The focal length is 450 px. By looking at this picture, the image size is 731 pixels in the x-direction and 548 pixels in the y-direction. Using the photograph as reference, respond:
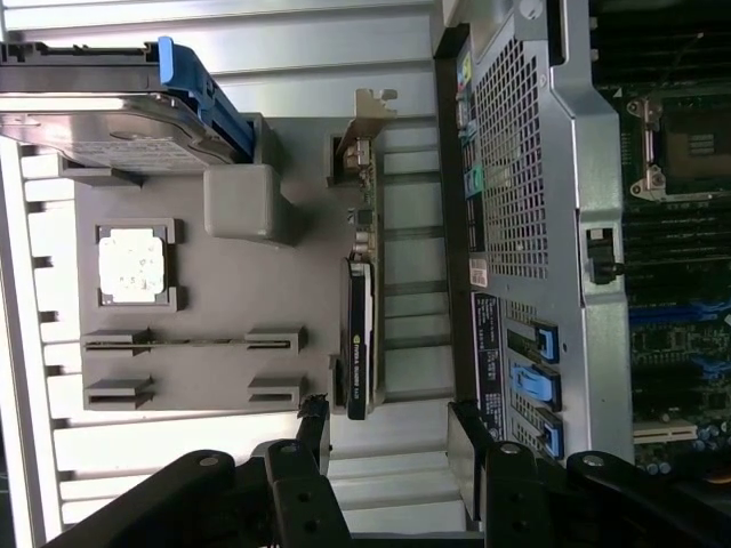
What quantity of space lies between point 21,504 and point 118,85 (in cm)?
33.8

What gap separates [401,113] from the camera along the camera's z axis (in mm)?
322

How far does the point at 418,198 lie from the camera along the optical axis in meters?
0.325

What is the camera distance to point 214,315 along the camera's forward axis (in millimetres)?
320

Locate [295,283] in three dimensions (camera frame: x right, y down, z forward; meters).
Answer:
(-0.049, 0.003, 0.321)

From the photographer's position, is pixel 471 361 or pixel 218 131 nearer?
pixel 218 131

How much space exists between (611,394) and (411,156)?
0.215 meters

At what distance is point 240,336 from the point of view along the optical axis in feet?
1.055

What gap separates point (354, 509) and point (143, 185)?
283 mm

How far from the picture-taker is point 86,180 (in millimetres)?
295

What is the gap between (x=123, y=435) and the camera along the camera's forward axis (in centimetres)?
33.4

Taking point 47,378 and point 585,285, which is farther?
point 47,378

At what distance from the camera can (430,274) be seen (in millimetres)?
328

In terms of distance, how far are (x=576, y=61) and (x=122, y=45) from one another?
30.8cm

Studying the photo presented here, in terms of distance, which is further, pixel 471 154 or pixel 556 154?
pixel 471 154

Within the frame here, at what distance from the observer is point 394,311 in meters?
0.330

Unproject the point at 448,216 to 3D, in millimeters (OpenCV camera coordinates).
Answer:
(58, -43, 309)

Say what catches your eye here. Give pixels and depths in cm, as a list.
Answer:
- computer case [513,148]: 21.4 cm
- gpu [356,344]: 24.9 cm
